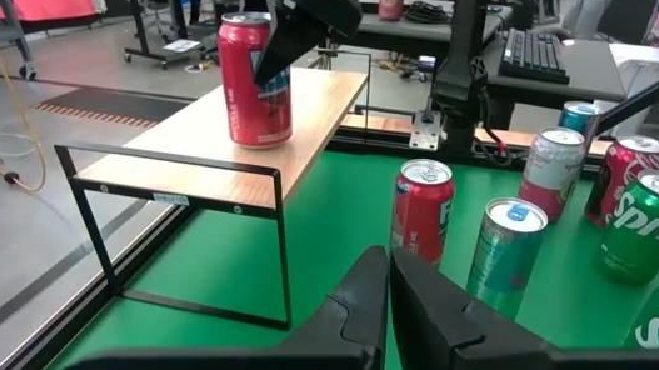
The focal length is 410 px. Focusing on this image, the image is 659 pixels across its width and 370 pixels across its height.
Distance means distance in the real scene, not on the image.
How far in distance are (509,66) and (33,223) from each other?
218.0cm

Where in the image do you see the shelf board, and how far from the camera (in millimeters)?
[310,113], 507 millimeters

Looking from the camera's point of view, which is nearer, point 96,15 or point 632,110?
point 632,110

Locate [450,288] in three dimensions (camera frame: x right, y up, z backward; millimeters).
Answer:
(24, -20, -78)

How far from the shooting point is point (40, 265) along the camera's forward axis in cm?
174.8

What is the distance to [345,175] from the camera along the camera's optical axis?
67.5cm

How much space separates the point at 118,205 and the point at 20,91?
2.332 m

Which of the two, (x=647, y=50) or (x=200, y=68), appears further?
(x=200, y=68)

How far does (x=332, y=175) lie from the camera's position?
2.213ft

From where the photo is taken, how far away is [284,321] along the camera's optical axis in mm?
406

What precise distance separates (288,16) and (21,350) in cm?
37.4

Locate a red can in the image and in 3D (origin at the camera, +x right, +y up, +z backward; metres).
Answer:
(253, 114), at (-0.072, 0.067, -0.392)

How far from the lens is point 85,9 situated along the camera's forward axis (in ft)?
16.620

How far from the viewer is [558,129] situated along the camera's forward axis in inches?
20.83

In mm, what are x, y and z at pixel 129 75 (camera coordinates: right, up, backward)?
(-1927, 1057, -4019)

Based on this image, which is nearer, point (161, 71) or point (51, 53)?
point (161, 71)

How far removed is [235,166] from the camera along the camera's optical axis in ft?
1.051

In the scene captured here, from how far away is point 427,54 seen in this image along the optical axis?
3.450ft

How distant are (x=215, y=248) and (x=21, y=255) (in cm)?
176.6
